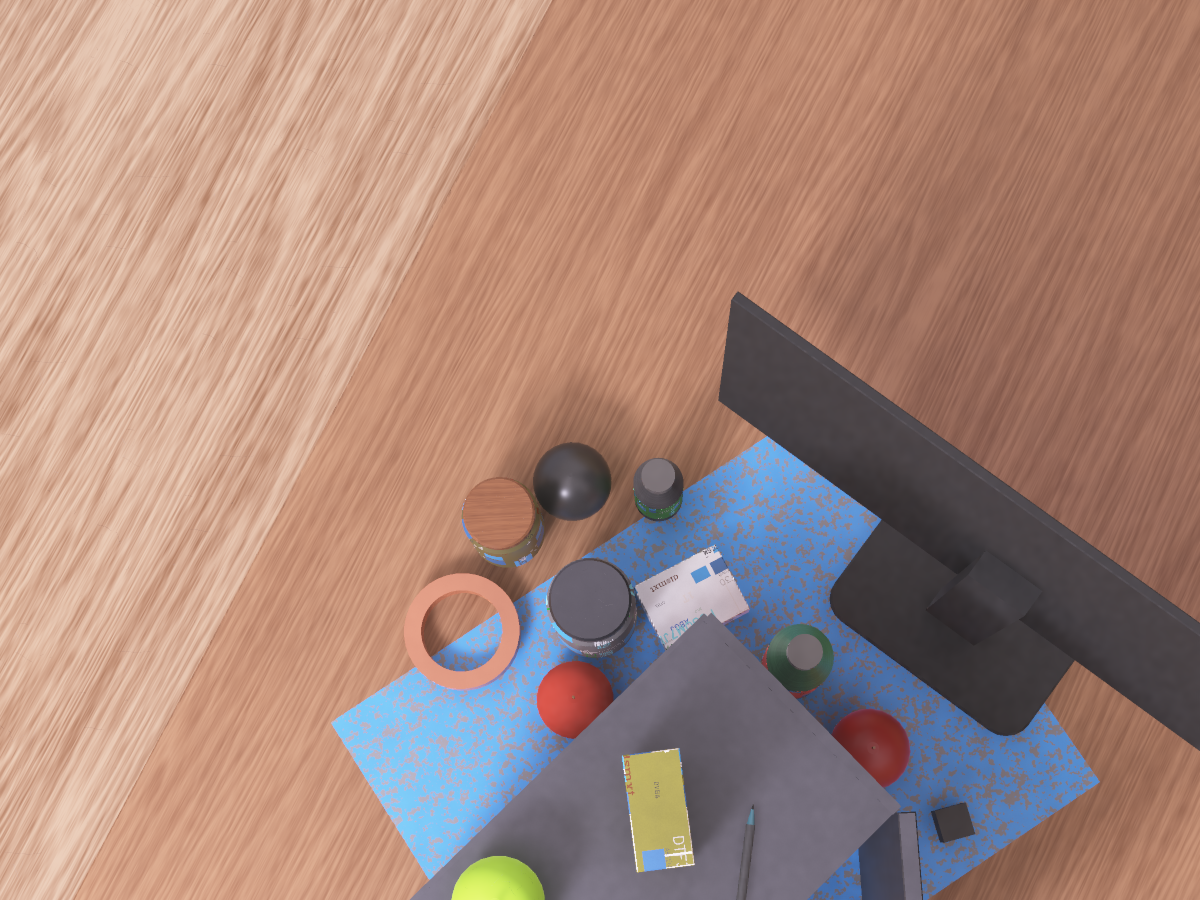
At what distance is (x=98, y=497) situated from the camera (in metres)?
2.640

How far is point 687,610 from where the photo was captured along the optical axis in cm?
189.3

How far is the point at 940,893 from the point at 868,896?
9.8 centimetres

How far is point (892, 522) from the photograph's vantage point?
1.801 m

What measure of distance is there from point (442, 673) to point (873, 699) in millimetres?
402

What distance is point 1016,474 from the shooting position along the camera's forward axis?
1937mm

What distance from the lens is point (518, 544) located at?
182.8cm

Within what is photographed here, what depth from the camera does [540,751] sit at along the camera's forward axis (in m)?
1.902

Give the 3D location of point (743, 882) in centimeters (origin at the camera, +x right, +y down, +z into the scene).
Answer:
(10.8, 32.4, 153.2)

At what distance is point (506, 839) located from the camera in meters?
1.550

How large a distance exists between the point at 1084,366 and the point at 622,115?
0.511m

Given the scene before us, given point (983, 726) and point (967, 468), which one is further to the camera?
point (983, 726)

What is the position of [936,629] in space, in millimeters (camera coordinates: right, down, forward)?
(313, 167, 1902)

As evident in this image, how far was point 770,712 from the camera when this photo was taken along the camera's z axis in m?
1.562

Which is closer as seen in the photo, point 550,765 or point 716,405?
point 550,765

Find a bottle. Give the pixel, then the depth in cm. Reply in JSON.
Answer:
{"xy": [799, 658], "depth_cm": 172.6}

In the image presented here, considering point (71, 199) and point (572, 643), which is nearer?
point (572, 643)

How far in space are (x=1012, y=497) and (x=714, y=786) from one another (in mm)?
318

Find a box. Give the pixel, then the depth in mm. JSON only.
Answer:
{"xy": [658, 810], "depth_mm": 1390}
